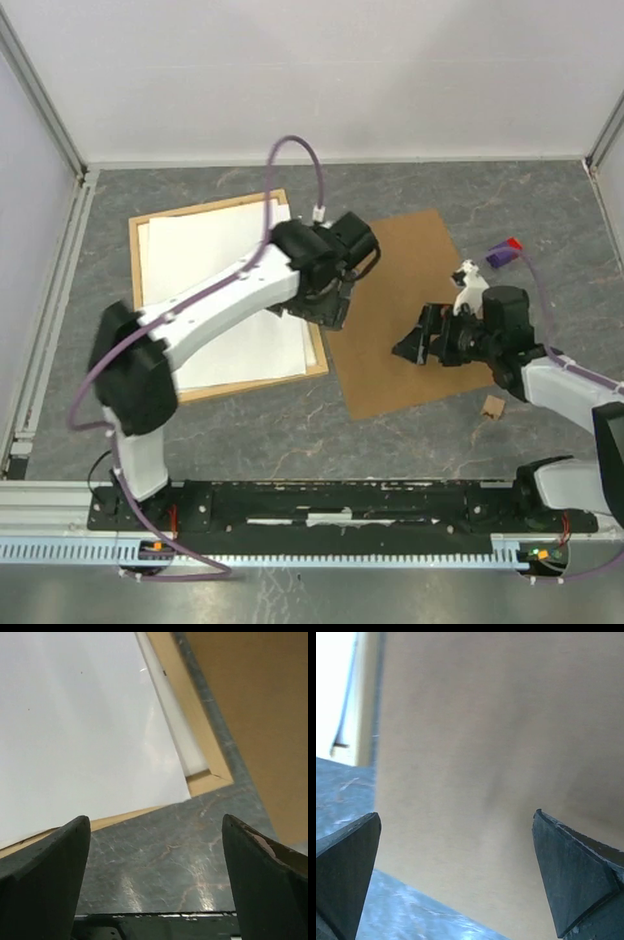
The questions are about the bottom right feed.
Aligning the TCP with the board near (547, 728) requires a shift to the right.
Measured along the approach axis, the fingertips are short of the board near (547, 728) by 47 mm.
